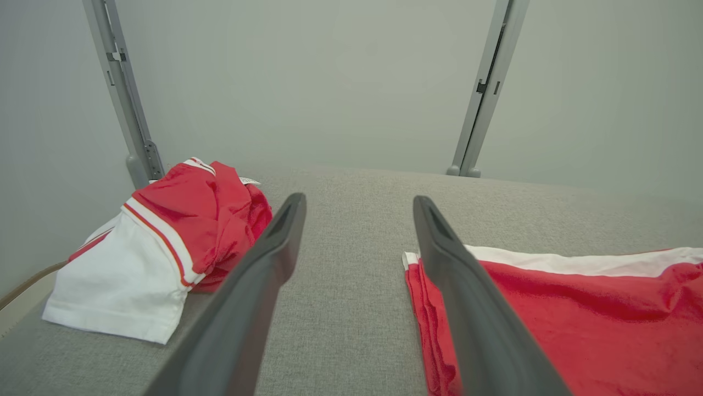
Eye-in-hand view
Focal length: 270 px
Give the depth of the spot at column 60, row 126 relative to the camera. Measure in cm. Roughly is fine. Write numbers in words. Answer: fifty-one centimetres
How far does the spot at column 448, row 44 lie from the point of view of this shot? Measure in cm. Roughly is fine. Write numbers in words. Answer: sixty-eight centimetres
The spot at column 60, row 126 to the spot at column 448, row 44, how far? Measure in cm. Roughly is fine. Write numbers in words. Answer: eighty-nine centimetres
